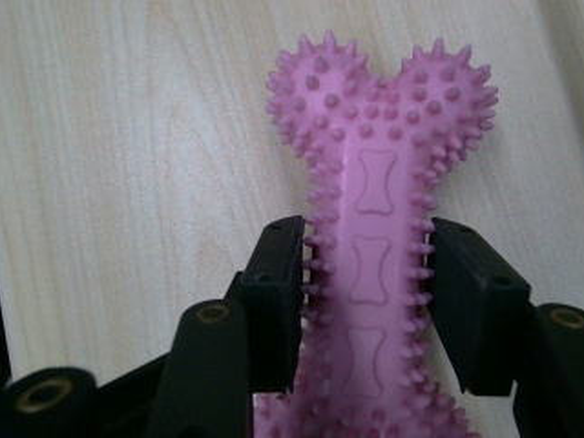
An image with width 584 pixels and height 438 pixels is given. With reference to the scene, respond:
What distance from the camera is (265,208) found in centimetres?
12.4

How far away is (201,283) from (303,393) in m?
0.058

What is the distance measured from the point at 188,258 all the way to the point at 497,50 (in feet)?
0.380

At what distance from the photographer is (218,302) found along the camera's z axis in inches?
2.81

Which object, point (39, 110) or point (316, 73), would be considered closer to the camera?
point (316, 73)

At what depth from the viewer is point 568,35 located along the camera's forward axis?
115mm

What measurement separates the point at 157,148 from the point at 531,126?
0.117 meters

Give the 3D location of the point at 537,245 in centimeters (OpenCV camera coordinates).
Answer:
(7.2, 0.8, 11.1)

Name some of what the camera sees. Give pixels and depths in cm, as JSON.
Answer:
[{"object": "pink spiked bone toy", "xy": [376, 210], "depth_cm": 7.8}]

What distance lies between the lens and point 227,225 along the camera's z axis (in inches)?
4.93

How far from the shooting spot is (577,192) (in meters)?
0.110

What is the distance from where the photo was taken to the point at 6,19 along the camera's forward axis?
144mm

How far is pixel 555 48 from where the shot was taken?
0.115 meters

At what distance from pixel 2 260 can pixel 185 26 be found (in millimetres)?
96

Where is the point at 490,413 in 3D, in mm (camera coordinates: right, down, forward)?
(48, 47, 91)

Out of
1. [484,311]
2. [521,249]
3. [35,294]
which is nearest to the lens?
[484,311]

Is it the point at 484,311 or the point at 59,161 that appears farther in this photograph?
the point at 59,161

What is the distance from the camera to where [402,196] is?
0.255 ft
